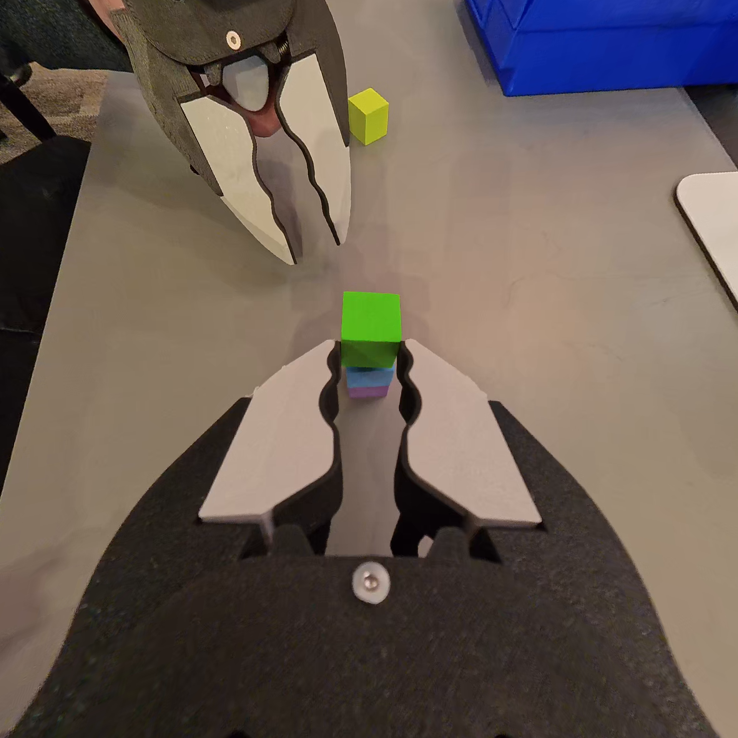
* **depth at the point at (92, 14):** 0.186 m
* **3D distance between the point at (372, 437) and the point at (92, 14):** 0.306 m
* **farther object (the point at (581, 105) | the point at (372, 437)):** The point at (581, 105)
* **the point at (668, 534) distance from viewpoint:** 0.181 m
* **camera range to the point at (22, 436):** 0.188 m
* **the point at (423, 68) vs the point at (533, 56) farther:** The point at (423, 68)
